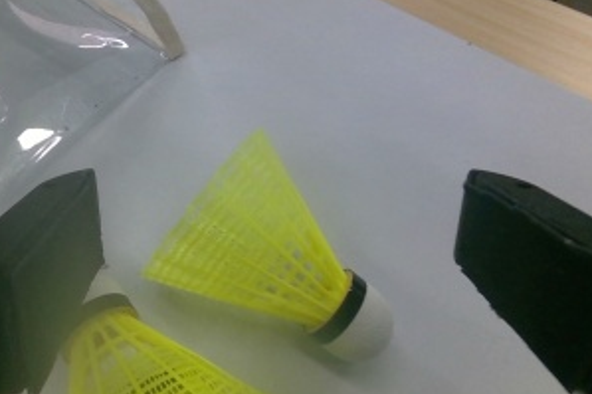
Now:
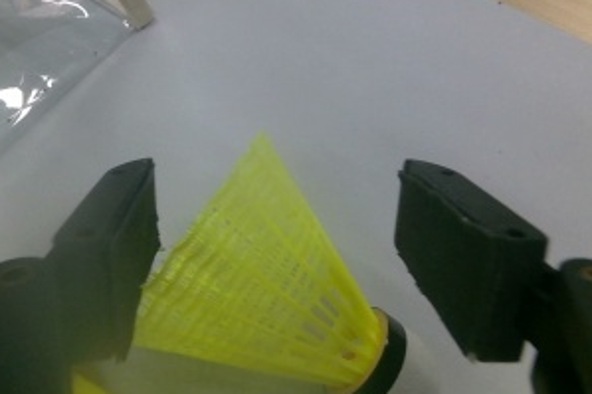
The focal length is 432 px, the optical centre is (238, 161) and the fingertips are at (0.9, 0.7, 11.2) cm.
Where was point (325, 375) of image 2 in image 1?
[303, 312]
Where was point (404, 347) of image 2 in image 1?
[364, 294]
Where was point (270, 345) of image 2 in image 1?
[260, 285]
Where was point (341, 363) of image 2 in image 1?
[317, 304]
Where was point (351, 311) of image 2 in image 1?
[330, 270]
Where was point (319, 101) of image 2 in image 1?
[320, 118]
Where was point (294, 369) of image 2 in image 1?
[278, 305]
